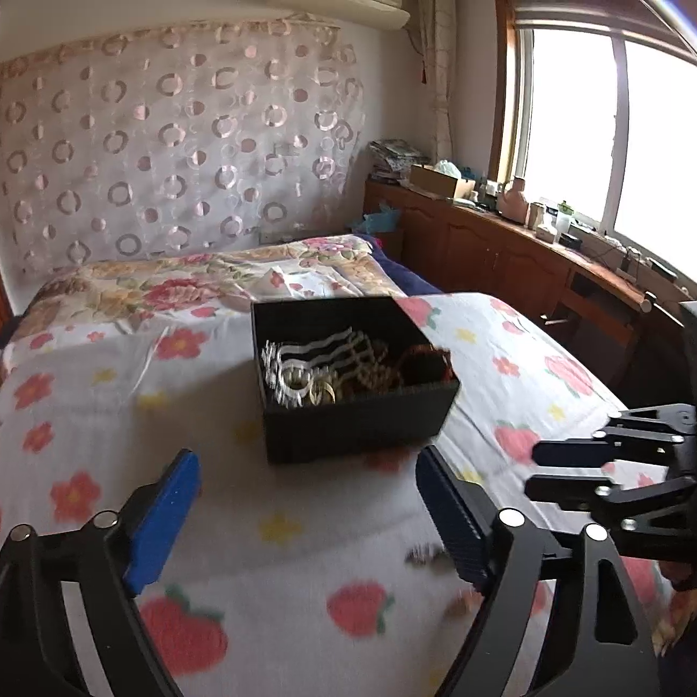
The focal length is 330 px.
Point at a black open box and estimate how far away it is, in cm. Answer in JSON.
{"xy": [353, 413], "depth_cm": 18.9}
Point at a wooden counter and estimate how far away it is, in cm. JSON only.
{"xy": [524, 252], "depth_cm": 112.9}
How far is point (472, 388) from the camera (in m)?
0.281
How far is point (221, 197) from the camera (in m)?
1.739
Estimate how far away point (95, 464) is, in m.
0.195
